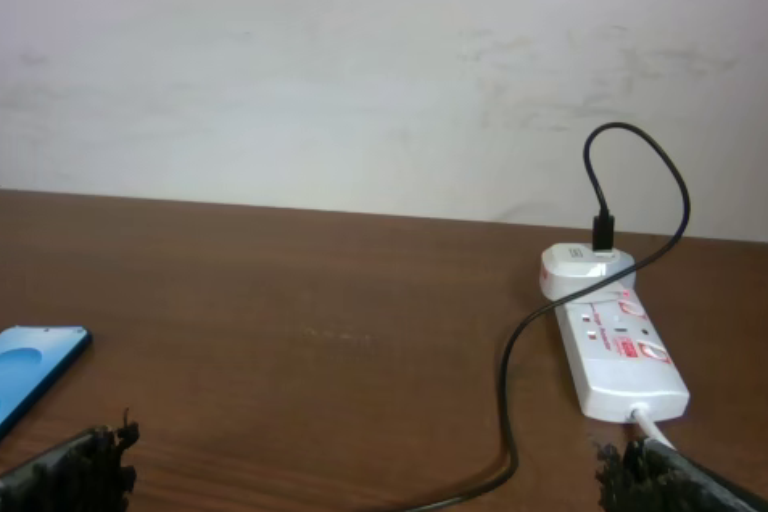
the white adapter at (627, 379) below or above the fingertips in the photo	Above.
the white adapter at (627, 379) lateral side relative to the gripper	Right.
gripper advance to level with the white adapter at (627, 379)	0.209 m.
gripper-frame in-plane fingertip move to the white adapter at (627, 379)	Right 0.164 m, down 0.138 m.
